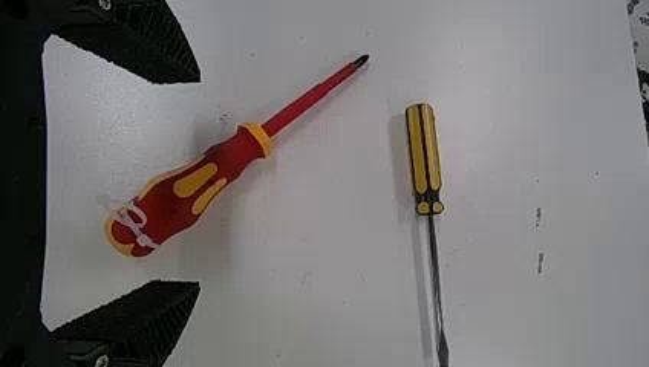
<question>What's the camera's distance to the red-and-yellow handle in centimeters? No need to be exact. Write 'NOT_FOUND' for anything that's not in the picture.</question>
<answer>~17 cm</answer>
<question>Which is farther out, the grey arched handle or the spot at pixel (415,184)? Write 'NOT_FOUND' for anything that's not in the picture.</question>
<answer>NOT_FOUND</answer>
<question>what's the real distance the spot at pixel (470,72) to the spot at pixel (606,191)
Give it in centimeters. No need to be exact.</question>
<answer>~16 cm</answer>
<question>At which pixel can you see a yellow-handled screwdriver, and how far away, in centimeters? Write 'NOT_FOUND' for anything that's not in the picture.</question>
<answer>(424,156), 23 cm</answer>
<question>What's the depth to the spot at pixel (213,194) in centimeters? No need to be exact.</question>
<answer>~19 cm</answer>
